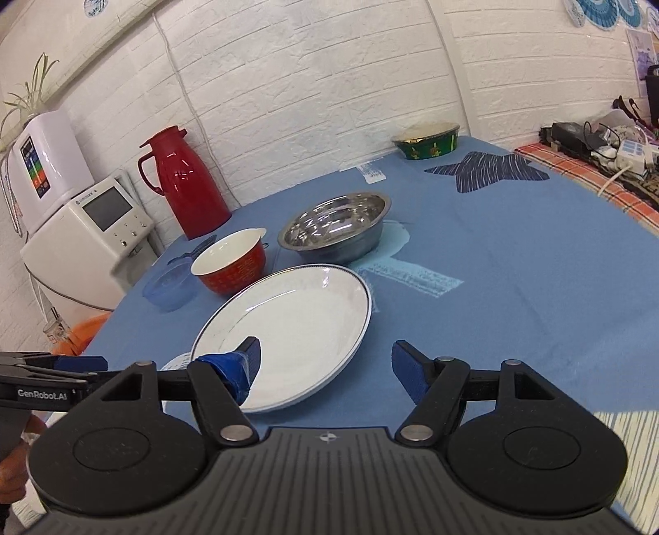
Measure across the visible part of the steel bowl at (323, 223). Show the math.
Actual size ~ 11.6 cm
Edges: (295, 251), (389, 208)
Size in pixels = sqrt((389 - 295)**2 + (251 - 208)**2) = 103 px
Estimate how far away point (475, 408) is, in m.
0.15
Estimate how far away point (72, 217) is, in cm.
57.5
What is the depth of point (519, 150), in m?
0.69
